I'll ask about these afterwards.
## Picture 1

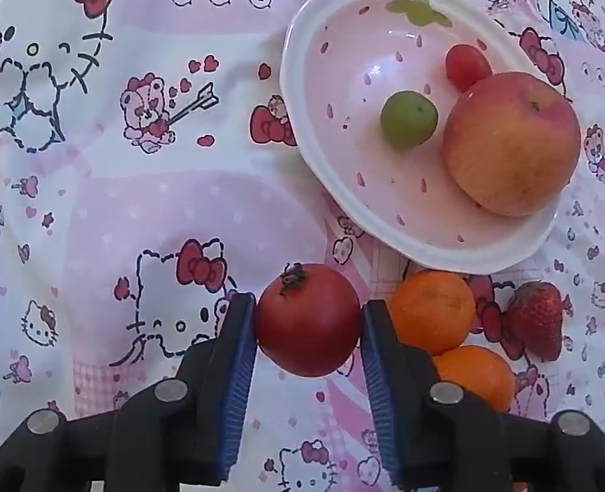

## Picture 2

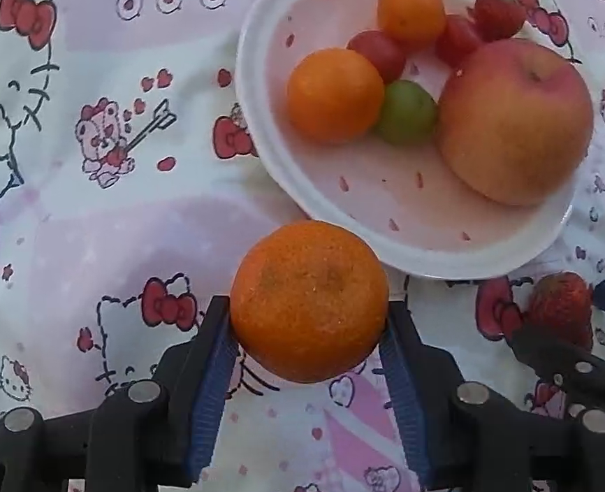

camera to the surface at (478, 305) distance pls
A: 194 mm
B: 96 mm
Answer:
A
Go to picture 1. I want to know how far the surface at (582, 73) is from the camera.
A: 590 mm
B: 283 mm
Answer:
B
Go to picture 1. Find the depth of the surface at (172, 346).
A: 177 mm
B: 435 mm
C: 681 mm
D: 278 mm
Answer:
A
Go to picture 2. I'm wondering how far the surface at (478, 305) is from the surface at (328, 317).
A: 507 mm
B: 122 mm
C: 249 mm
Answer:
B
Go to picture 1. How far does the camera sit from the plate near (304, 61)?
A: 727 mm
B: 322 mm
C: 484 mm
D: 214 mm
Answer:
D
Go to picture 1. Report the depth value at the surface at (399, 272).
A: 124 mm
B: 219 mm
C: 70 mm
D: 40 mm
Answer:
B
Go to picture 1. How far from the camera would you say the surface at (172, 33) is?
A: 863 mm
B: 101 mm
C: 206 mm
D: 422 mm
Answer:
C
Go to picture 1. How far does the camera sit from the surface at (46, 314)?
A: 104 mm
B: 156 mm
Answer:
B
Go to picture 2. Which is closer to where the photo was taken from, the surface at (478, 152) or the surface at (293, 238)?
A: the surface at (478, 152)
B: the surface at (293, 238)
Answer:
B
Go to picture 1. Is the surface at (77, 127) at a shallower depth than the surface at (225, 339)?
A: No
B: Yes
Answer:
A
